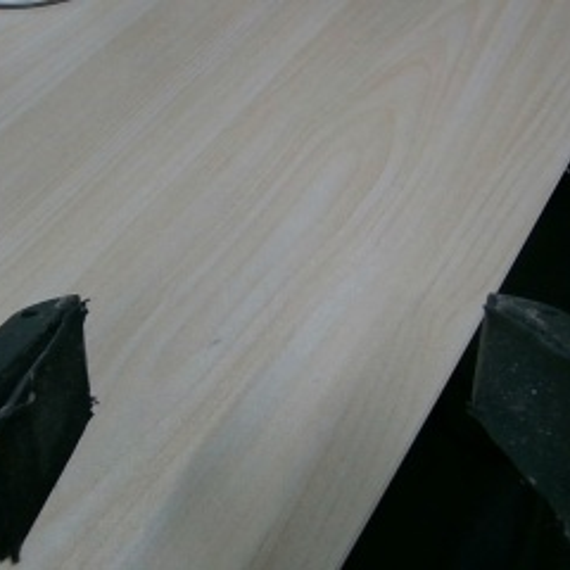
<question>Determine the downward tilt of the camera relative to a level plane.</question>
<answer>59 deg</answer>
